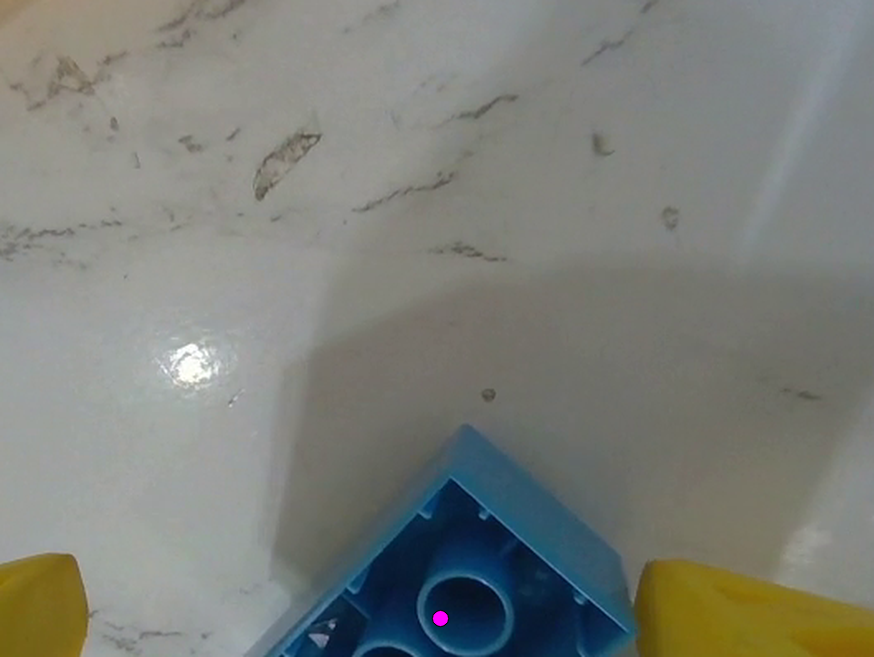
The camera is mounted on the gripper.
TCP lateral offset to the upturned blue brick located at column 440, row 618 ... Right: 1.1 cm.
